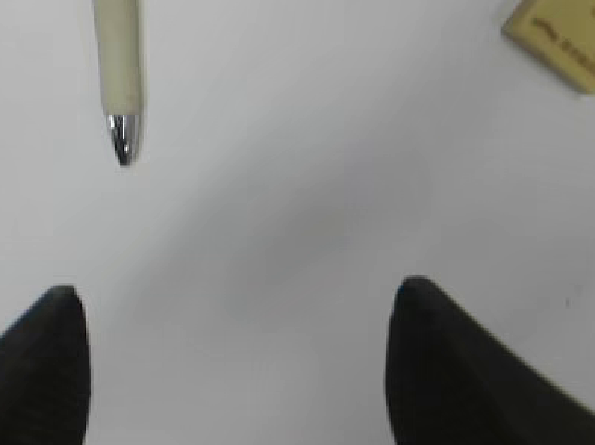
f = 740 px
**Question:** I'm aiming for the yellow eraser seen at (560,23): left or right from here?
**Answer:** Right, judging by the image.

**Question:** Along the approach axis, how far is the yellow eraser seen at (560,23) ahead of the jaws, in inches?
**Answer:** 4 in more.

